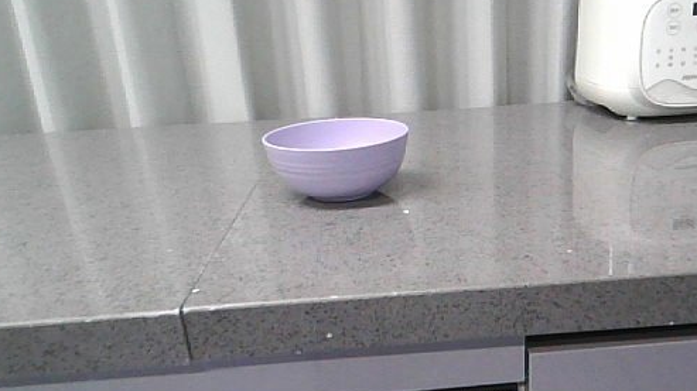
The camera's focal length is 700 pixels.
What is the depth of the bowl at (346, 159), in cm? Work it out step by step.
Real size ≈ 11.7 cm
Edges: (269, 159), (402, 159)
Size in pixels = 402 − 269 = 133 px
Depth = focal length × real size ÷ size in pixels = 700 × 11.7 ÷ 133 = 61.6 cm
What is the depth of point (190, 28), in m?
1.02
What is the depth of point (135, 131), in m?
1.00
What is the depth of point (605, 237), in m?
0.53
